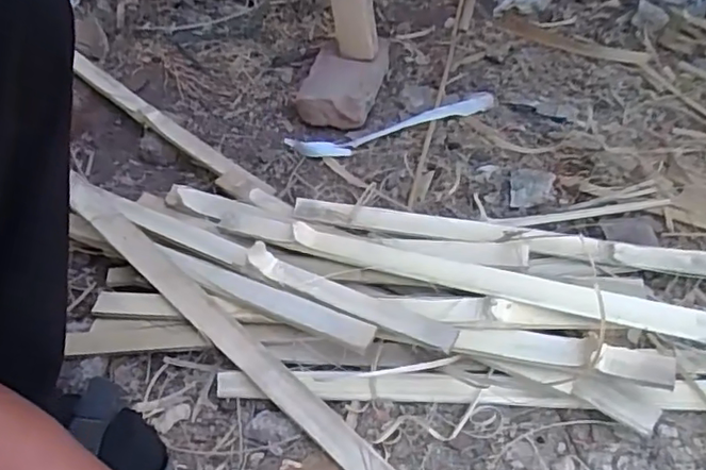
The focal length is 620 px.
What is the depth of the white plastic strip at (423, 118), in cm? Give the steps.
Opposite edges: (293, 151), (495, 102)
Physical span ≈ 27.1 cm
Span in pixels = sqrt((495 - 293)^2 + (151 - 102)^2) = 208 px
Depth = focal length * physical span / span in pixels = 620 * 27.1 / 208 = 80.8 cm
